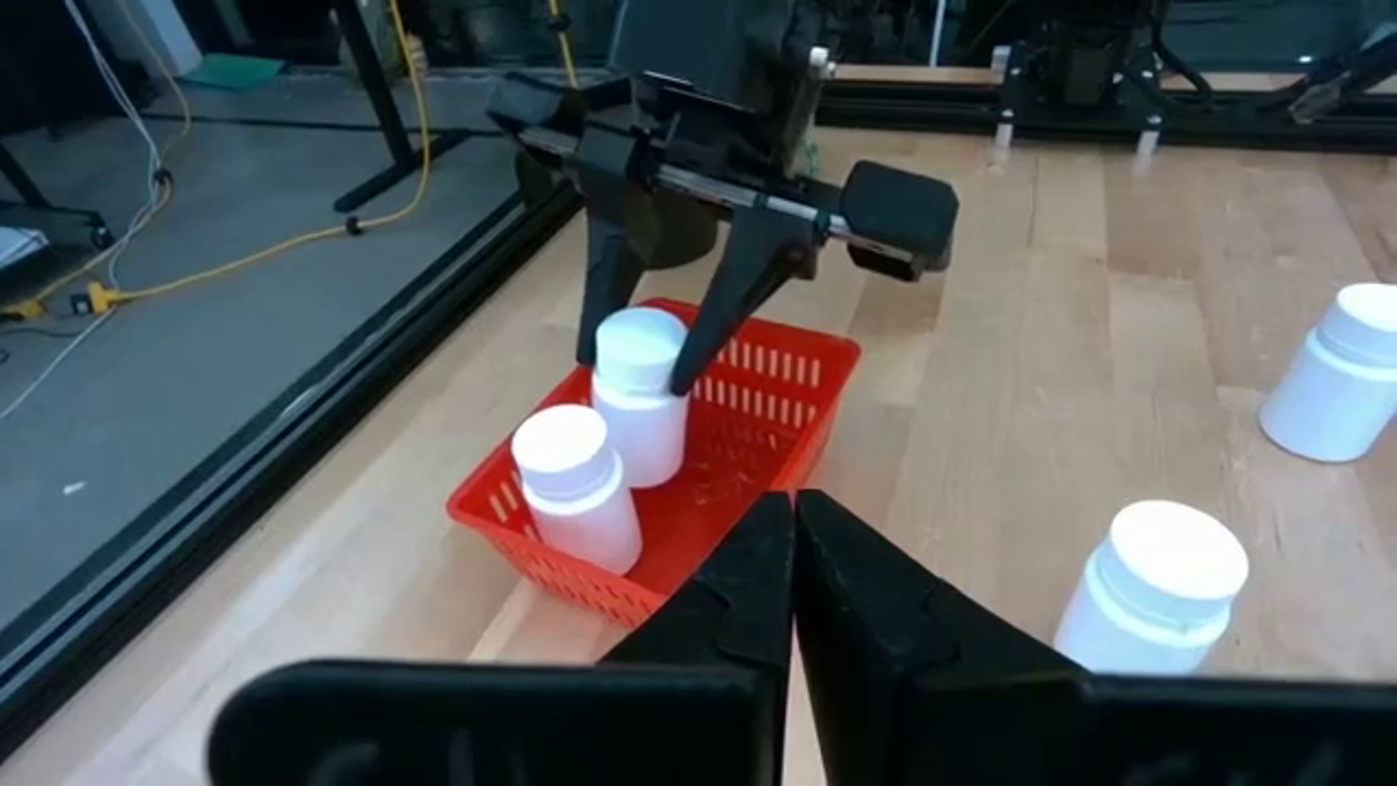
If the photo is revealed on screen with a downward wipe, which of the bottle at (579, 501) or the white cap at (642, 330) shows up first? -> the white cap
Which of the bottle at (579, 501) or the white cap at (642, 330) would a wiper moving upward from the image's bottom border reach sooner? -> the bottle
